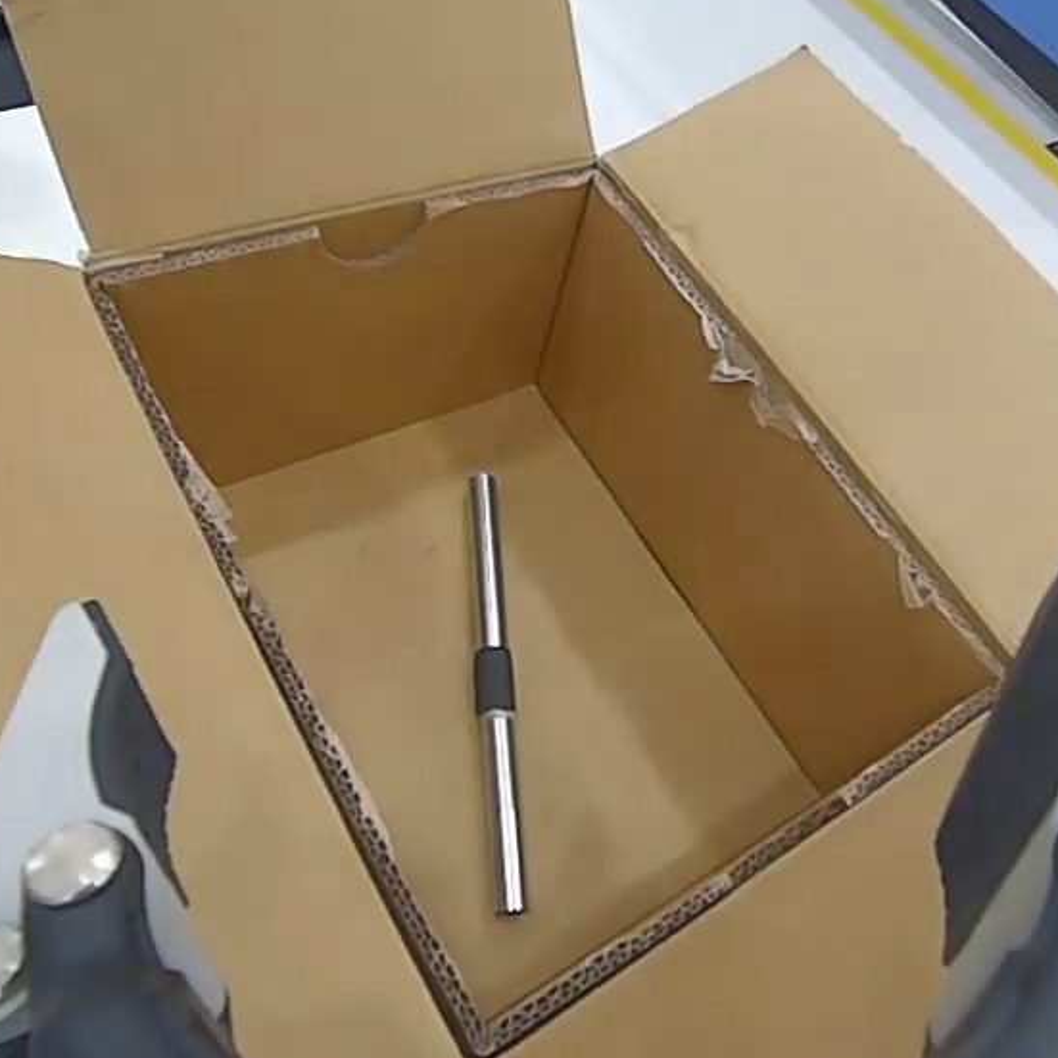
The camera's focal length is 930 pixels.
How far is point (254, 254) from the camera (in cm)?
36.5
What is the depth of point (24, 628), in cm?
23.7
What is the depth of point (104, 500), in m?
0.276
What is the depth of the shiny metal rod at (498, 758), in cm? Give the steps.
Actual size: about 21.3 cm
Endpoints: (482, 473), (507, 915)
Size in the image = sqrt((507 - 482)^2 + (915 - 473)^2) = 443 px
Depth = focal length * actual size / size in the image = 930 * 21.3 / 443 = 44.7 cm
